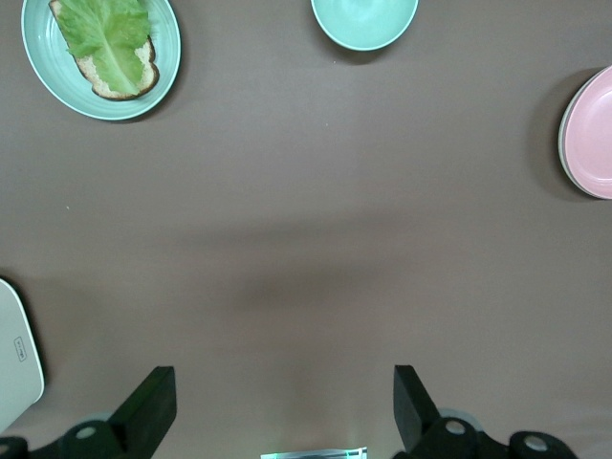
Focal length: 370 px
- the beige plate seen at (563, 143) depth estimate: 53.5 cm
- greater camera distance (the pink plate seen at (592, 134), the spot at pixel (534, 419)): the spot at pixel (534, 419)
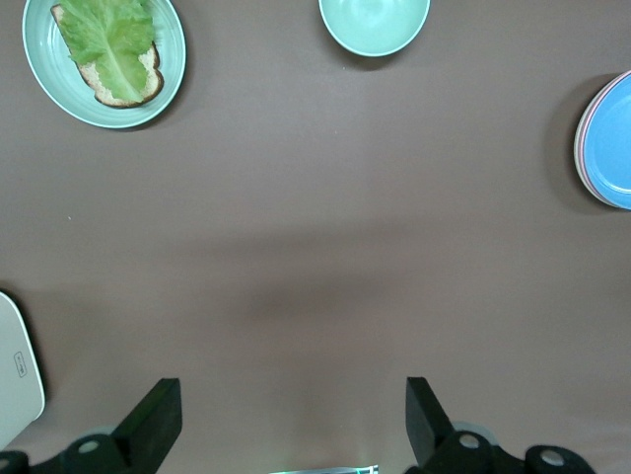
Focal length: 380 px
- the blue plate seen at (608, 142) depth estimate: 54.6 cm
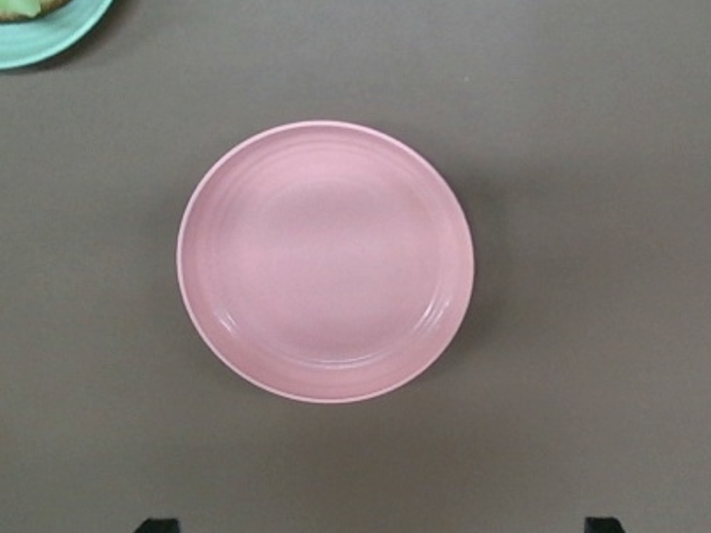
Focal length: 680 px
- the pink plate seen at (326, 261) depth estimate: 48.7 cm
